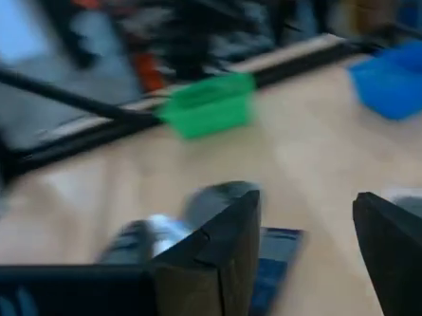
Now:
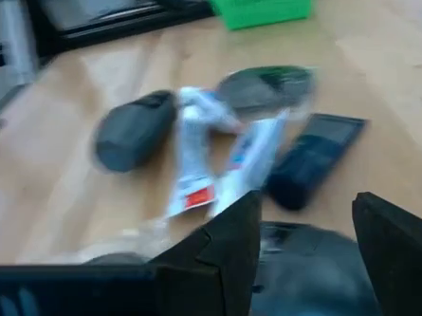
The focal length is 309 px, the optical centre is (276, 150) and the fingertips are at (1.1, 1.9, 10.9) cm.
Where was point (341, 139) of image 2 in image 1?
[286, 257]
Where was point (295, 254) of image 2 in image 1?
out of view
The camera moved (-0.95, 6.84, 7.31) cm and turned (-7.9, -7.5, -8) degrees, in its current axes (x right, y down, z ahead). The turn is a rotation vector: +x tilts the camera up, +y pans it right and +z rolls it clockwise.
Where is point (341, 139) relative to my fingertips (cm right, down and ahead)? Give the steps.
Same point in image 1: (286, 257)
Lens distortion: small
Corrected for the turn = (286, 257) rotated by (7.9, 7.5, 8) degrees = (314, 215)
Parallax in y = 215 − 139 = 76 px
Pixels from centre = 215 − 150 = 65 px
Depth = (focal length × move down − pixels from centre × move ahead) / parallax = (309 × 6.84 − 65 × 7.31) / 76 = (2113.56 − 475.15) / 76 = 1638.41 / 76 = 21.6 cm
Right of the camera = (x − centre x) × depth / focal length = (341 − 276) × 21.6 / 309 = 4.5 cm
Down from the camera = (y − centre y) × depth / focal length = (139 − 150) × 21.6 / 309 = -0.8 cm
Offset = (right, down, depth) − fingertips = (4.5, -0.8, 21.6) − (1.1, 1.9, 10.9) = (3.4, -2.7, 10.7) cm
Would closing now pinch that exact spot? no
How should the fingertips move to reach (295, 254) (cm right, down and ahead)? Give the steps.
Same point in image 1: out of view, so can't triangulate
Estimated depth ≈ 12.8 cm
Right of the camera = (x − centre x) × depth / focal length = (295 − 276) × 12.8 / 309 = 0.8 cm
Down from the camera = (y − centre y) × depth / focal length = (254 − 150) × 12.8 / 309 = 4.3 cm
Offset = (right, down, depth) − fingertips = (0.8, 4.3, 12.8) − (1.1, 1.9, 10.9) = (-0.3, 2.4, 1.9) cm
Would closing now pinch that exact spot? no
